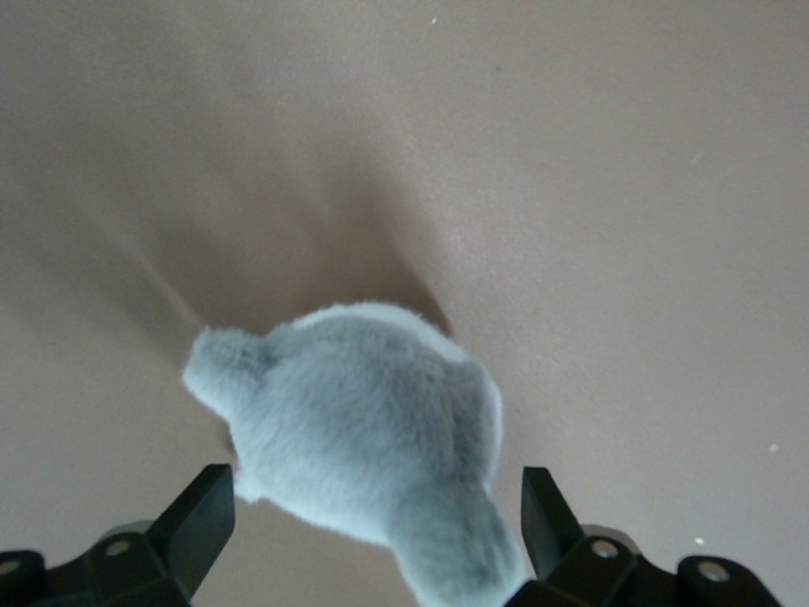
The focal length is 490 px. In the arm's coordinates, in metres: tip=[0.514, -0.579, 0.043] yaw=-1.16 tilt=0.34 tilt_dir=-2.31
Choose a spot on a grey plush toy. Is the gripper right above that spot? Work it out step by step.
Grey plush toy: at (363, 417)
Where the gripper would land: (377, 494)
Offset right in the picture ≈ -0.003 m
Offset up in the picture ≈ 0.037 m
Picture right, in the arm's axes = (cos(yaw), sin(yaw)) = (cos(-1.16), sin(-1.16)) = (0.399, -0.917)
Picture up, in the arm's axes = (-sin(yaw), cos(yaw)) = (0.917, 0.399)
Move = offset right × picture right + offset up × picture up = -0.003 × (0.399, -0.917) + 0.037 × (0.917, 0.399) = (0.033, 0.018) m
Target = tip + move = (0.514, -0.579) + (0.033, 0.018) = (0.547, -0.561) m
Length of the move = √(0.033² + 0.018²) = 0.038 m
Lined up (within 0.02 m)? 0.038 ≥ 0.02, so no
